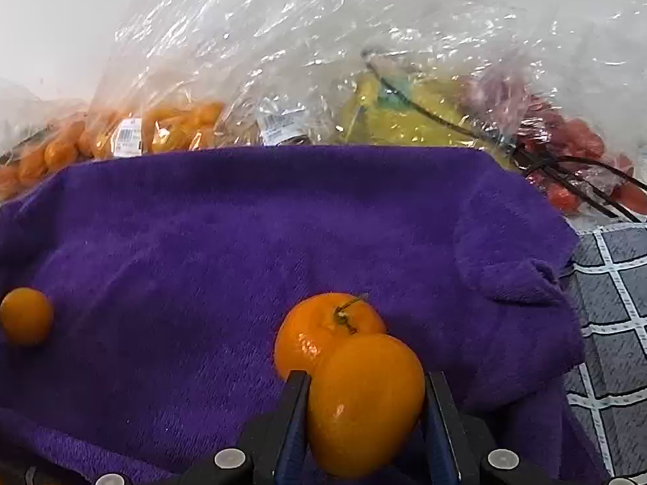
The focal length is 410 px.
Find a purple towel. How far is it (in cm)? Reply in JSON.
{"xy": [171, 268], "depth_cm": 21.4}
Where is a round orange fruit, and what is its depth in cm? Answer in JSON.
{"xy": [367, 389], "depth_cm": 10.1}
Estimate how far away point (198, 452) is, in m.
0.139
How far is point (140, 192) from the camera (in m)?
0.254
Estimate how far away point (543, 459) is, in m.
0.104
